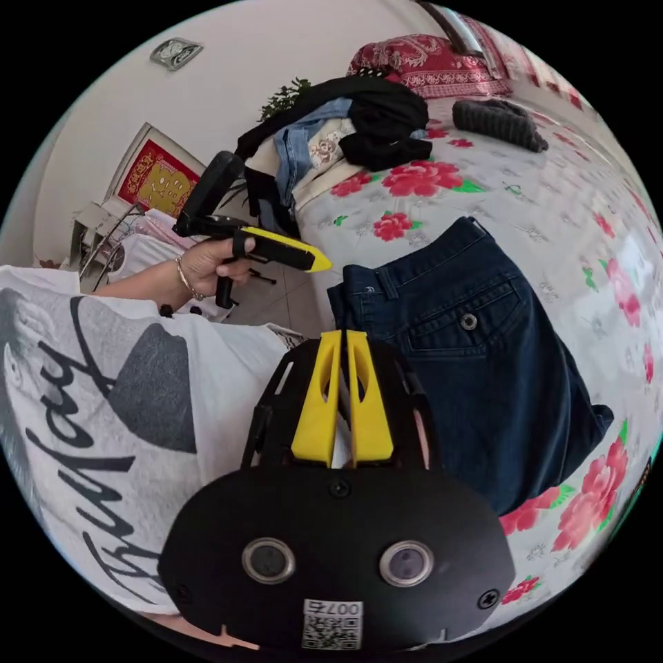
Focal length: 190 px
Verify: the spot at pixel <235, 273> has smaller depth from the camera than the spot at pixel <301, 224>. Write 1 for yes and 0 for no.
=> 1
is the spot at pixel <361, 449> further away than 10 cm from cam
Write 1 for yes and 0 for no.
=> 0
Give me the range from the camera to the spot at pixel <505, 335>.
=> roughly 19.3 cm
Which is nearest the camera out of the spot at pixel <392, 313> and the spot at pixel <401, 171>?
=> the spot at pixel <392, 313>
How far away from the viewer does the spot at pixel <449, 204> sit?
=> roughly 30.6 cm
